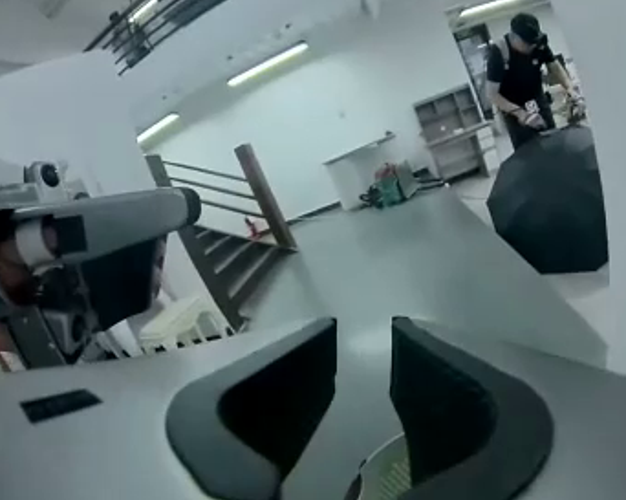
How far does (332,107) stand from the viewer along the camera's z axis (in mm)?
3418

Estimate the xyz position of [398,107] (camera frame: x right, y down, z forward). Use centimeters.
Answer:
(110.5, -187.8, 320.3)

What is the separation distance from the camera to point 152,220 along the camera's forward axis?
153mm

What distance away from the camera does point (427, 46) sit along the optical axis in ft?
9.108

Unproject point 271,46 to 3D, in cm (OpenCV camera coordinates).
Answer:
(-67.1, -272.4, 315.9)

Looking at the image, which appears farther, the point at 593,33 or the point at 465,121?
the point at 465,121

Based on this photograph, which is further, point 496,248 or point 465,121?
point 465,121

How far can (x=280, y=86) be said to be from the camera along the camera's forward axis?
3.468m

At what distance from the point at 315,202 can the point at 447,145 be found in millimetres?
2056

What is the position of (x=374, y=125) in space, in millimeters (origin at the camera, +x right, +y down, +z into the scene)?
(802, -1662, 3381)

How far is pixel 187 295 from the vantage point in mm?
1755

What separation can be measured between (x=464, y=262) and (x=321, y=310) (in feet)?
2.980

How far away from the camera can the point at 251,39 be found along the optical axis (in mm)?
2481

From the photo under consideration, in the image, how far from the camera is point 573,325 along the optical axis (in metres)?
0.736

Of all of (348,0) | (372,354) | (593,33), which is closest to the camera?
(593,33)

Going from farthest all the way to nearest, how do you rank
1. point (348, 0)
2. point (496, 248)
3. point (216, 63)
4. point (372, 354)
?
point (216, 63)
point (348, 0)
point (496, 248)
point (372, 354)

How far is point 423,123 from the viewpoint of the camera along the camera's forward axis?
3196 mm

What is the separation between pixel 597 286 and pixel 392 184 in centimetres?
224.5

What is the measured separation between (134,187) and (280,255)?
1717 mm

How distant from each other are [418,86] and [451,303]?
3.075m

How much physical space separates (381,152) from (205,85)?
285.0cm

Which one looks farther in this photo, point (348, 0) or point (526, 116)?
point (348, 0)

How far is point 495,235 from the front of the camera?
151.2 cm
